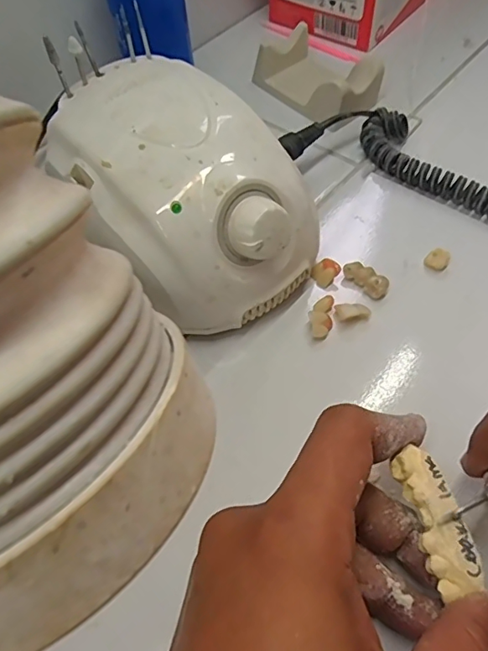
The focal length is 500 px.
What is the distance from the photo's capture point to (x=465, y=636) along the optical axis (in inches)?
6.02

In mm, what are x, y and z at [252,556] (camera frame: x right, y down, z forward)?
(3, 67, 146)

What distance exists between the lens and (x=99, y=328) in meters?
0.062

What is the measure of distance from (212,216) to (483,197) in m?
0.174

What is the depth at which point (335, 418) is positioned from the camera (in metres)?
0.178

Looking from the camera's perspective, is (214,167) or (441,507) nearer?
(441,507)

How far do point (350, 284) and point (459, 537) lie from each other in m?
0.145

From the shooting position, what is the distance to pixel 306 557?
14.0 cm

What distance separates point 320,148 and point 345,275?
116mm

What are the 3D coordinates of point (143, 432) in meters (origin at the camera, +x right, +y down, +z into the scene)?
(-0.013, 0.014, 0.064)

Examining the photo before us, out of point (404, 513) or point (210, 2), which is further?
point (210, 2)

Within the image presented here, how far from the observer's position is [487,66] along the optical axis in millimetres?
555

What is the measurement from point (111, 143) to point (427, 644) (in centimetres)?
23.4

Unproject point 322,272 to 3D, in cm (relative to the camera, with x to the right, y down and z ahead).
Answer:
(4.4, -3.0, 28.4)

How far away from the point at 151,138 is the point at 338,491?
17.5cm

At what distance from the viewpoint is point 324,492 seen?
155 mm

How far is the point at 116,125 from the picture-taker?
0.791ft

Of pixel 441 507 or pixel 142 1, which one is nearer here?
pixel 441 507

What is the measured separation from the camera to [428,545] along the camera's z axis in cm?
17.7

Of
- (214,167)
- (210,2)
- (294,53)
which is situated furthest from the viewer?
(210,2)

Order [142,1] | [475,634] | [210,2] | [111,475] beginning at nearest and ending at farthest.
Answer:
[111,475]
[475,634]
[142,1]
[210,2]

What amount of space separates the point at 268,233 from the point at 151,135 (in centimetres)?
7.3

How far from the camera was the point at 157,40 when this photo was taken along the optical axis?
12.89 inches
